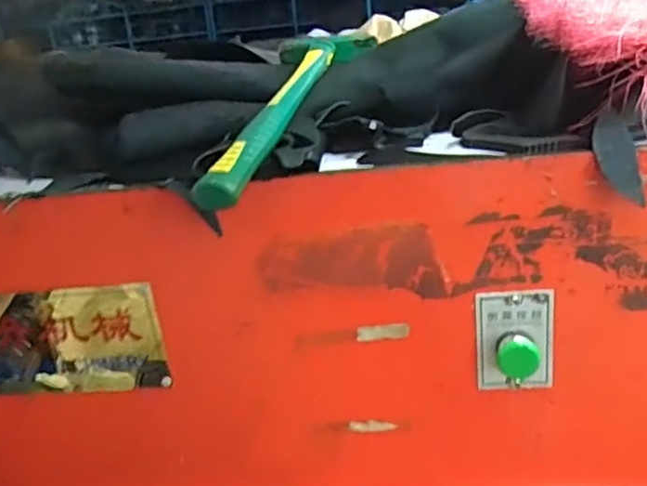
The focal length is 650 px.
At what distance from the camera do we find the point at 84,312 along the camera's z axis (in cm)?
55.6

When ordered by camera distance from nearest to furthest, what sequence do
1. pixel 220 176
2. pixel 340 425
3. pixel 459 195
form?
pixel 220 176
pixel 459 195
pixel 340 425

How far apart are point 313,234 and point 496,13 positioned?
23.7 cm

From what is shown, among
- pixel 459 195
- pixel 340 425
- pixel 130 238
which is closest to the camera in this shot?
pixel 459 195

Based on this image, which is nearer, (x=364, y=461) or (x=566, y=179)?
(x=566, y=179)

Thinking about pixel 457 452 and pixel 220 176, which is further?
pixel 457 452

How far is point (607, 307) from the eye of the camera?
0.51 metres

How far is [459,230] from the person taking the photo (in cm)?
49.4

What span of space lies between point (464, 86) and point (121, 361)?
384 millimetres

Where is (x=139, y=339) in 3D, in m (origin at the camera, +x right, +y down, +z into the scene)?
(-0.161, 0.084, 0.567)

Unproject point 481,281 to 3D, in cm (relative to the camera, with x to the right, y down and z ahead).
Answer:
(12.4, 3.0, 50.9)

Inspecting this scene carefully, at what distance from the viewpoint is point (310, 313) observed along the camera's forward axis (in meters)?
0.54

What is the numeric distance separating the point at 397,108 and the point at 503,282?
0.17m

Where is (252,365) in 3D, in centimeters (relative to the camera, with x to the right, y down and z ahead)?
(-6.2, 10.7, 56.7)

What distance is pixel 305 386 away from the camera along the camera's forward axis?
0.57 m

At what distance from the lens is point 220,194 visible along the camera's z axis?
427mm

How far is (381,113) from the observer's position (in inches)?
21.78

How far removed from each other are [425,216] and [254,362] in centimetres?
20.0

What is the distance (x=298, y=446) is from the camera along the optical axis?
602 mm

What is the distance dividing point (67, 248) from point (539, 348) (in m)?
0.41

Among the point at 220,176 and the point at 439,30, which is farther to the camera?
the point at 439,30

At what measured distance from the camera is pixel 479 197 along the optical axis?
481mm

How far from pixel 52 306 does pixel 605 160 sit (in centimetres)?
46.3
